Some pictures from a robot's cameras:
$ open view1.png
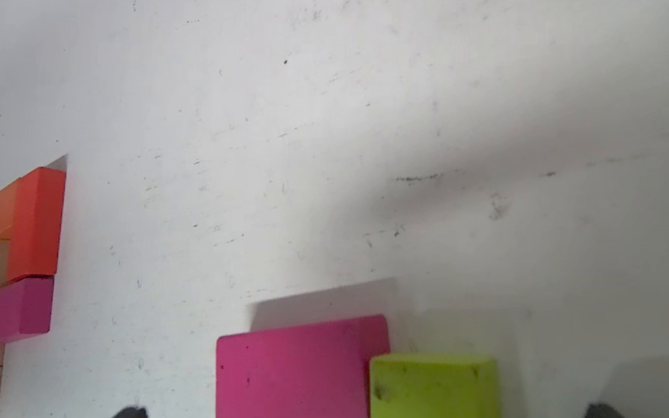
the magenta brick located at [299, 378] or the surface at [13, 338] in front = the magenta brick located at [299, 378]
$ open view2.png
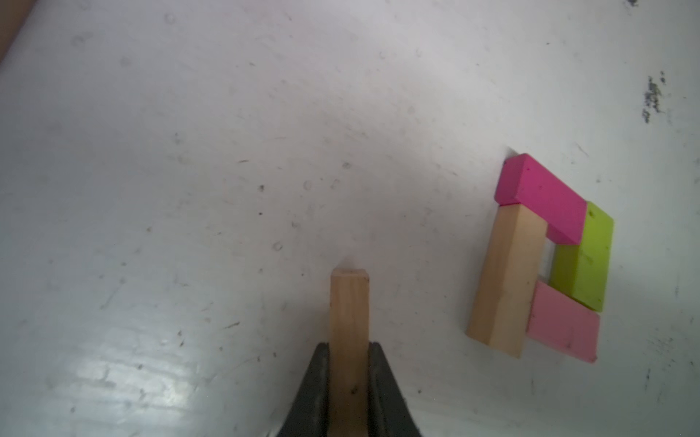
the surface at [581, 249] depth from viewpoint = 6.1 inches
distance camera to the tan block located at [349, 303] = 3.5 inches
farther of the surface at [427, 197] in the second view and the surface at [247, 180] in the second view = the surface at [427, 197] in the second view
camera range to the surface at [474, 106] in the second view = 6.0 inches
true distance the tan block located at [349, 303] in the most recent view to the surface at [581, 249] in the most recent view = 6.3 inches
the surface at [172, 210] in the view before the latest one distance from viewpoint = 8.3 inches
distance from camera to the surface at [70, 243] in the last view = 3.3 inches
